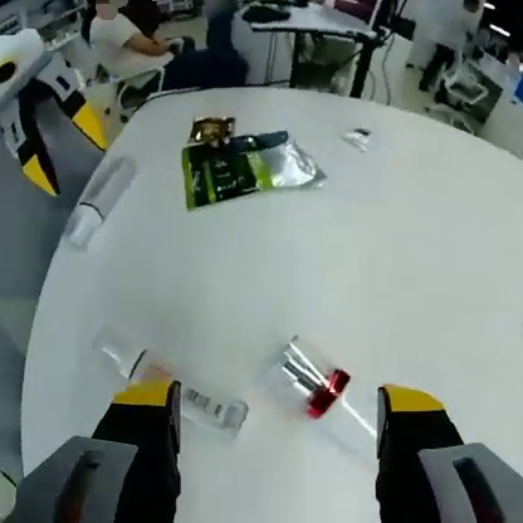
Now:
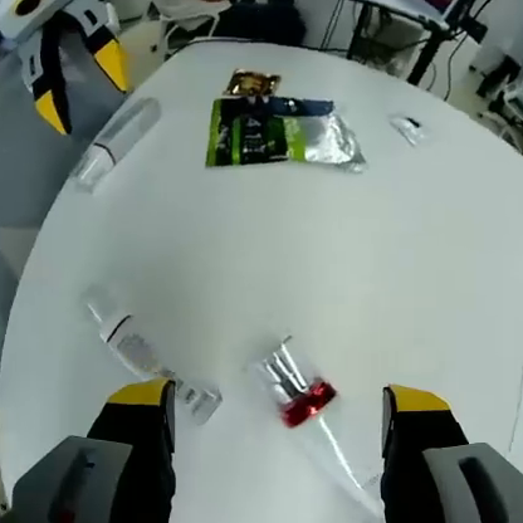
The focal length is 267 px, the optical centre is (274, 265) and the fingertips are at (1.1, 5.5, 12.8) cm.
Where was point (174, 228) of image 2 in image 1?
[169, 267]
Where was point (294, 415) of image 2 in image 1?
[317, 406]
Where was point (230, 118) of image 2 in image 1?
[200, 163]
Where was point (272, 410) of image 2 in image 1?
[295, 407]
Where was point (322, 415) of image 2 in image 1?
[344, 398]
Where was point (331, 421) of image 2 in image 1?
[354, 400]
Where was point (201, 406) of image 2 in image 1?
[231, 418]
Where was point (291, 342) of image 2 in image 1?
[298, 341]
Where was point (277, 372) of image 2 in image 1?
[292, 371]
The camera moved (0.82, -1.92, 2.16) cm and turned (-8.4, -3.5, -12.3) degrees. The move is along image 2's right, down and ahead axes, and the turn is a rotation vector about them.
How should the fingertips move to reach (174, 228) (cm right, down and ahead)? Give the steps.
Same point in image 1: (169, 267)
Lens distortion: small
Without the rotation = (169, 267) rotated by (8.4, 3.5, 12.3) degrees = (192, 208)
Parallax in y = 208 - 228 = -20 px
Pixels from centre = 208 - 265 = -57 px
Depth = (focal length · move down - pixels from centre · move ahead) / parallax = (267 · (-1.92) - (-57) · 2.16) / (-20) = (-512.64 - (-123.12)) / (-20) = -389.52 / (-20) = 19.5 cm
Right of the camera ≈ -7.8 cm
Down from the camera ≈ -2.9 cm
From the fingertips = (right, down, depth) - fingertips = (-7.8, -2.9, 19.5) - (1.1, 5.5, 12.8) = (-8.9, -8.4, 6.7) cm
Between the fingers? no
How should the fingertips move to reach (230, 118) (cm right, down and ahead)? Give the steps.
Same point in image 1: (200, 163)
Lens distortion: too large to triangulate
Depth by eye ≈ 25.2 cm
Right of the camera ≈ -4.7 cm
Down from the camera ≈ -15.7 cm
From the fingertips = (right, down, depth) - fingertips = (-4.7, -15.7, 25.2) - (1.1, 5.5, 12.8) = (-5.8, -21.2, 12.4) cm
Between the fingers? no
